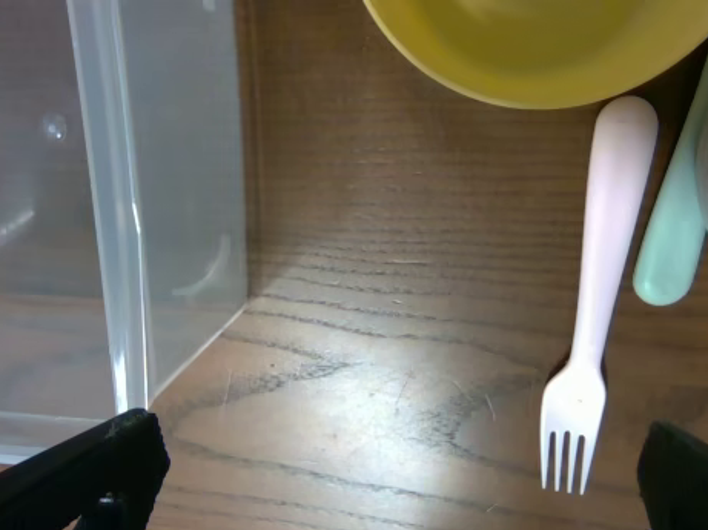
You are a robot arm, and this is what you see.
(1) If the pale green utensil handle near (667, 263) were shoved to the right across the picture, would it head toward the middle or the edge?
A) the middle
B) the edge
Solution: B) the edge
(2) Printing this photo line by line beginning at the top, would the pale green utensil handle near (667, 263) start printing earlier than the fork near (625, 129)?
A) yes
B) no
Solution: B) no
